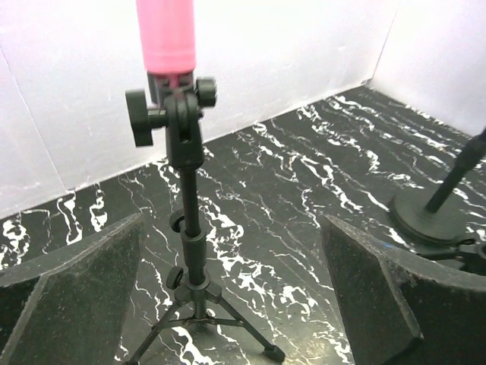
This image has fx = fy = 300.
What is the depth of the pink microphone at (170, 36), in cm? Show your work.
Physical span ≈ 3.1 cm
Endpoints: (140, 38), (194, 36)
Apparent span = √((194 − 140)² + (38 − 36)²) = 54 px
Depth = focal length × physical span / apparent span = 300 × 3.1 / 54 = 17.2 cm
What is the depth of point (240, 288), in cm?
36.5
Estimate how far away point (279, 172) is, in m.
0.524
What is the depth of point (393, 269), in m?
0.083
